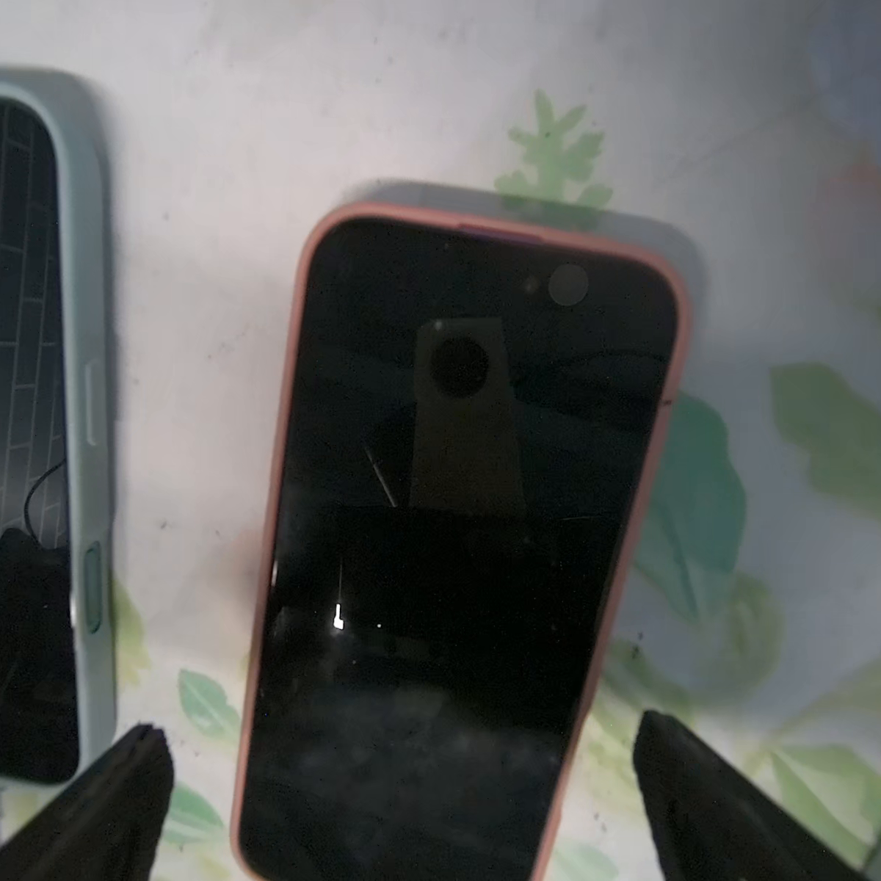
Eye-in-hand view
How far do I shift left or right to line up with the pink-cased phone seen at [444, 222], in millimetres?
right 9 mm
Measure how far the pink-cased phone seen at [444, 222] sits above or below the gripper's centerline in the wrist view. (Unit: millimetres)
up 83 mm
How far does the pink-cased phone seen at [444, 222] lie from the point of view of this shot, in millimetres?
about 93 mm
